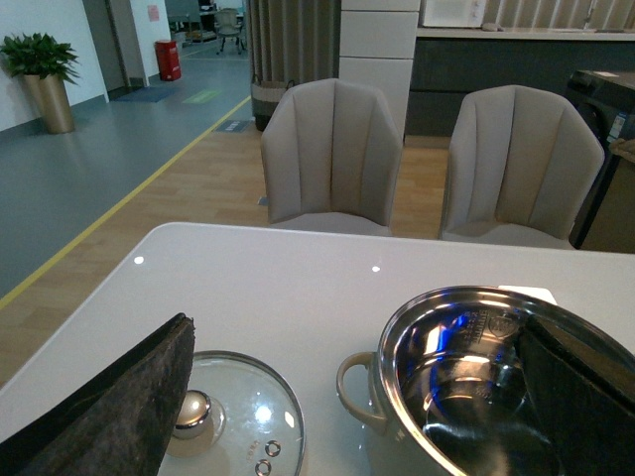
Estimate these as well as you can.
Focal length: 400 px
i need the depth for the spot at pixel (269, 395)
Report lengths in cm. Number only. 47.8
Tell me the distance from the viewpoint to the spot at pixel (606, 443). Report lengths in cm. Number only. 7.3
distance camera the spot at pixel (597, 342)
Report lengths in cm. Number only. 37.6
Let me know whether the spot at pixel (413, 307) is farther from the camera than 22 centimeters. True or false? true
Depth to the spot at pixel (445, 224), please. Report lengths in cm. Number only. 141.9
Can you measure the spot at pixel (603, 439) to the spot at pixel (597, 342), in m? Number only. 0.375
